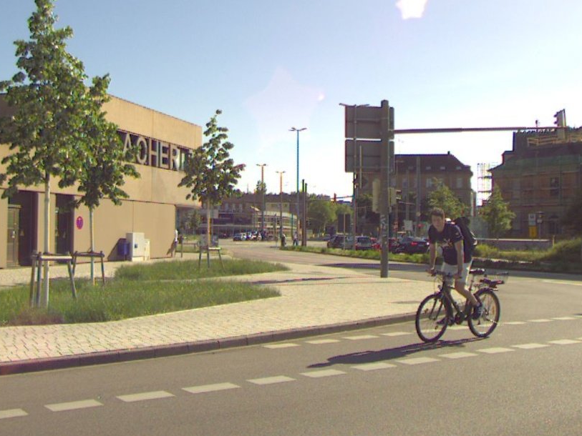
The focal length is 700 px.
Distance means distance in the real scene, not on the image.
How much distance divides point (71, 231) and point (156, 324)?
20.6 m

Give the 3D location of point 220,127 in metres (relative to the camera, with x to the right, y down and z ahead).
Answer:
(-2.67, -3.22, 25.98)

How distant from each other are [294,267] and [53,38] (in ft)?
49.1

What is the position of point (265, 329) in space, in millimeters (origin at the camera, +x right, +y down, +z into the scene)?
(-377, 1510, 9952)

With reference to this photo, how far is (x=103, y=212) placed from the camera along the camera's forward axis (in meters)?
31.7

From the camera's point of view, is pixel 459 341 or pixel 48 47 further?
pixel 48 47

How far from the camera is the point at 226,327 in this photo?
382 inches

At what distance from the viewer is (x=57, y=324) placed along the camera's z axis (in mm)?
10135

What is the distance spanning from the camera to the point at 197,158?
84.2 ft

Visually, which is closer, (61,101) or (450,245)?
(450,245)

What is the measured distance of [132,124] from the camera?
34.2 m

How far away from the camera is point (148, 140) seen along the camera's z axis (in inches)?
1419

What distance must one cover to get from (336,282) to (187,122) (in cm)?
2343

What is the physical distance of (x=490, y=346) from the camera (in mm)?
9151

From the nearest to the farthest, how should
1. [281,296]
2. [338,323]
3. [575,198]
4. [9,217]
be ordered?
[338,323] → [281,296] → [9,217] → [575,198]

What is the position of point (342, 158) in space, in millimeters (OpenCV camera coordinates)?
(1808, -2123, 26326)

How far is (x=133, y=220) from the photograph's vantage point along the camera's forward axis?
3446 centimetres

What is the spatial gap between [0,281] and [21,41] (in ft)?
25.0

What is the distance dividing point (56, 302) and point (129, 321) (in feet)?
5.80

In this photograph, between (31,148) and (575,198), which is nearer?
(31,148)

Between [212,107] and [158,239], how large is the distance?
13.1 metres

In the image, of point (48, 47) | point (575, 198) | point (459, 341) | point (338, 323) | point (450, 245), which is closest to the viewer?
point (459, 341)

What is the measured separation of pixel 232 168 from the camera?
25975mm
